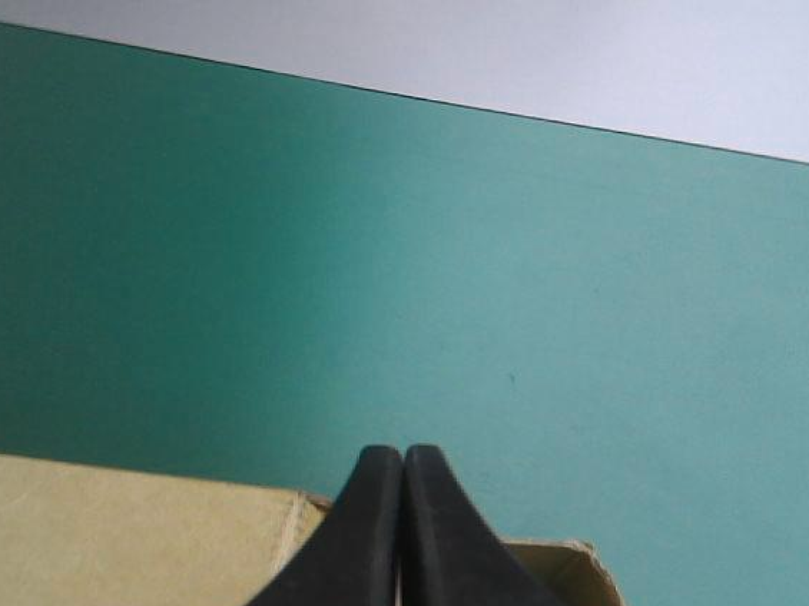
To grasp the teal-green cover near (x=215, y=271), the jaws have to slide left.
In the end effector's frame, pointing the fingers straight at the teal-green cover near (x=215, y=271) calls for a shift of 13.1 cm left and 8.2 cm down.
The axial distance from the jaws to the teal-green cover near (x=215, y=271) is 38.6 cm.
